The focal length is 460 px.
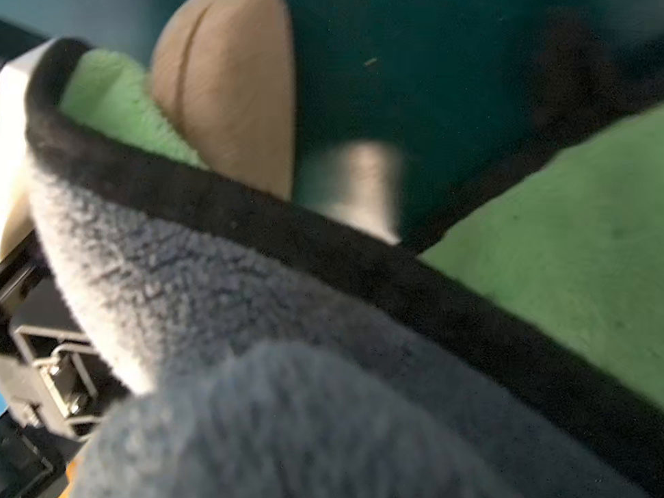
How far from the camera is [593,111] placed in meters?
0.13

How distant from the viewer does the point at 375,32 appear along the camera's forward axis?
14.0 cm

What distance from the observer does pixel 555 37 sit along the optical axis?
0.414ft

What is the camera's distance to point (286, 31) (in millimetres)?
138

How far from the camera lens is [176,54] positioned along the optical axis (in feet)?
0.35

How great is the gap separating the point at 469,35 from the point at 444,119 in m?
0.02

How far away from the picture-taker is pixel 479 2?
0.13 metres

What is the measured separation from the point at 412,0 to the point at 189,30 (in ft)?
0.21

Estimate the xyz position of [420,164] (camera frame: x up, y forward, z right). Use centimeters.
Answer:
(2.6, 16.0, 2.7)

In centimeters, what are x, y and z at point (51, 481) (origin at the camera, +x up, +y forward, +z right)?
(-20.0, 39.4, -25.5)

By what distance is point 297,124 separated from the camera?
0.554ft

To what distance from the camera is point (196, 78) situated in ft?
0.35

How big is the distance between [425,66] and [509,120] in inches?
1.04

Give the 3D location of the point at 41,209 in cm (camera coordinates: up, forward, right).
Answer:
(0.6, 7.6, -5.4)

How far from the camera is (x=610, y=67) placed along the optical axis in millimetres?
126
